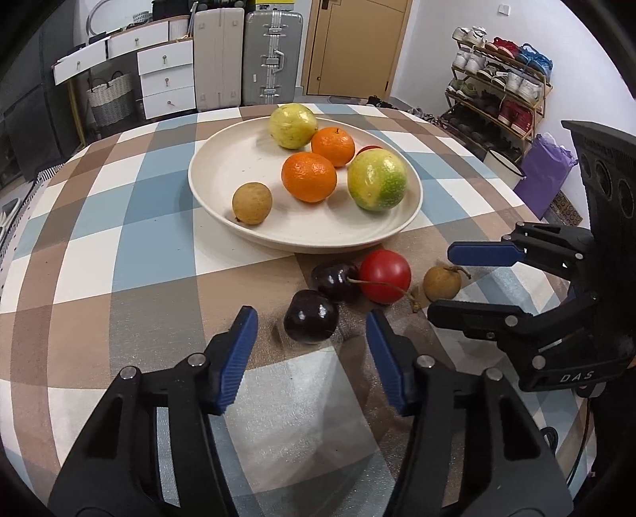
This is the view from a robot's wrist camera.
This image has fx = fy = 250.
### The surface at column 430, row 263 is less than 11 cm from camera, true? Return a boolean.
False

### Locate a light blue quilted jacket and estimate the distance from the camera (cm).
I can't spot any light blue quilted jacket.

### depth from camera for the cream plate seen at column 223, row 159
I'd estimate 26.9 cm.

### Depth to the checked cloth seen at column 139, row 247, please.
18.9 cm from the camera.

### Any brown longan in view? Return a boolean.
True

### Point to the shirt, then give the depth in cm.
I don't see the shirt anywhere in the frame.

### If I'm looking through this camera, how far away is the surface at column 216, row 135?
I'd say 26.2 cm.

